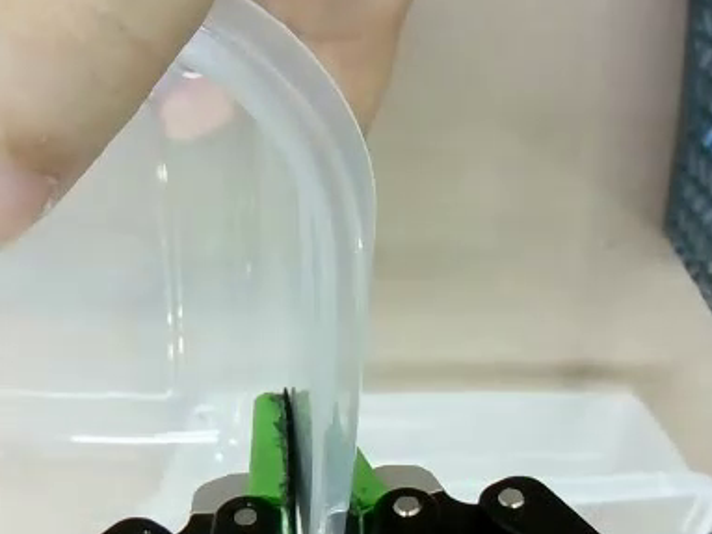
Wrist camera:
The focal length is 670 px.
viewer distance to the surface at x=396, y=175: 12.5 in.
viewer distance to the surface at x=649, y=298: 14.5 in.
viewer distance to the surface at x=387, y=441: 16.1 in.
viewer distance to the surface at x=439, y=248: 13.4 in.
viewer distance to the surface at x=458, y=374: 15.3 in.
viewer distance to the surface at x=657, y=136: 12.4 in.
